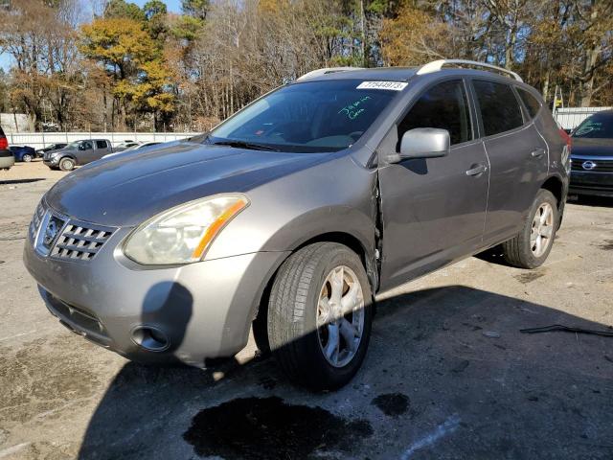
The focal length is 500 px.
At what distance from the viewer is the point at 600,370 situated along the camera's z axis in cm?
287

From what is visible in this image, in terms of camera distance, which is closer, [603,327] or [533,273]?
[603,327]

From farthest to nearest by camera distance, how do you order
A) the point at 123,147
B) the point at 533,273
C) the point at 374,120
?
the point at 123,147
the point at 533,273
the point at 374,120

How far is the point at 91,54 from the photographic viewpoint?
46.8 m

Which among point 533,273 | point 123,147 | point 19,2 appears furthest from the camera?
point 19,2

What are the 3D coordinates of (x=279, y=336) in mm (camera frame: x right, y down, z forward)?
(-130, 507, 2377)

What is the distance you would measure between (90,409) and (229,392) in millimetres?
687

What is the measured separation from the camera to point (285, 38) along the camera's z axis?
110 feet

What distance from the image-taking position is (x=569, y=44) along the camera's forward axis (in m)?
25.0

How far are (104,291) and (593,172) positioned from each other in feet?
26.4

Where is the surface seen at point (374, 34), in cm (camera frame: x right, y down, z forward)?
(477, -1382, 3531)

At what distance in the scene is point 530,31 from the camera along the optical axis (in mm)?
24984

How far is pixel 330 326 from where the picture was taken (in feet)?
8.52

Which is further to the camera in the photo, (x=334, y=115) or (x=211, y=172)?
(x=334, y=115)

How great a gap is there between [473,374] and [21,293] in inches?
139

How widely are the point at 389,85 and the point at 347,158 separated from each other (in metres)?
0.85

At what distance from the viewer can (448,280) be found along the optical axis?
446 cm

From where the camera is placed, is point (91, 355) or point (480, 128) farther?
point (480, 128)

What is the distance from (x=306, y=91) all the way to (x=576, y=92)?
130ft

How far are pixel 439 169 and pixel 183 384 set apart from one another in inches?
79.4

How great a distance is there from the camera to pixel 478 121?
12.1 ft

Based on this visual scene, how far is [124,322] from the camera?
2.15 metres

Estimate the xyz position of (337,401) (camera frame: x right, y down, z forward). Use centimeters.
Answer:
(16, 87, 255)
